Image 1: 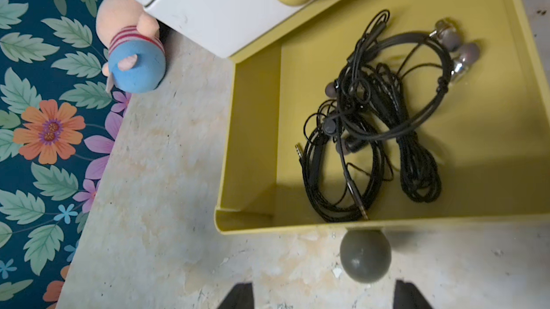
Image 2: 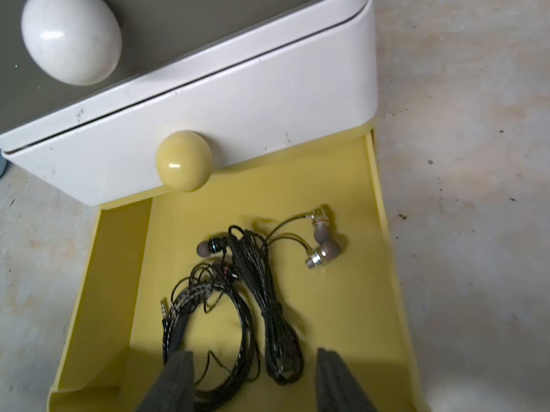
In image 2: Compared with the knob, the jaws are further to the right in the image.
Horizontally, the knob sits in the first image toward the right.
